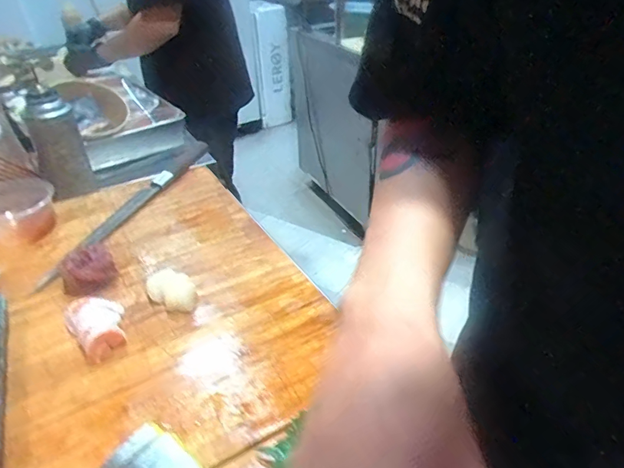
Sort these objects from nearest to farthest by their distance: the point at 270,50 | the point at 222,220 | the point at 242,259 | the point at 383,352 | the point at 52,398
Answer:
the point at 383,352 < the point at 52,398 < the point at 242,259 < the point at 222,220 < the point at 270,50

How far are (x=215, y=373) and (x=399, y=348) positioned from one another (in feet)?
0.782

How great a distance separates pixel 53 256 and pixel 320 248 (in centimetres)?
159.2

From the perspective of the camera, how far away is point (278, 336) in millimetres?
421

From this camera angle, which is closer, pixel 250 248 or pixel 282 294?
pixel 282 294

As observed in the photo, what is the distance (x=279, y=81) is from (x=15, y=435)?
2653 millimetres

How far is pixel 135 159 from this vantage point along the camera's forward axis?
0.814 m

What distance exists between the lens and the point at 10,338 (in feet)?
1.397

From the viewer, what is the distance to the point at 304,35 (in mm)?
1842

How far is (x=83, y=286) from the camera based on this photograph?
469mm

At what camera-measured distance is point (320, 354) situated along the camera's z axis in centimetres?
39.9

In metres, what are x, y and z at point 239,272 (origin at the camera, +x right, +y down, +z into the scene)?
(-0.083, 0.044, 0.505)

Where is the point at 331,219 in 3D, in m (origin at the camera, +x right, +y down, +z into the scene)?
(0.094, -0.070, 2.130)

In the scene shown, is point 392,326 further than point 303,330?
No

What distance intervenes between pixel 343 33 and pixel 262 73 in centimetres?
110.2

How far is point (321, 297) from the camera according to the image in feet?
1.516

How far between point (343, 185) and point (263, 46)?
103.7 centimetres

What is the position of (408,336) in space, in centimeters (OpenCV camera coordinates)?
(4.4, 4.7, 20.2)

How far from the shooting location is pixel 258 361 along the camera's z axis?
0.397m

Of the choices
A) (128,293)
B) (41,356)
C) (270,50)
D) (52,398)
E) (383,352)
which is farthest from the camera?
(270,50)

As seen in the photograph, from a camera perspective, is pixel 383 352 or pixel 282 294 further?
pixel 282 294

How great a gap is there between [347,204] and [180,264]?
1.696 meters

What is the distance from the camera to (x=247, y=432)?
341mm
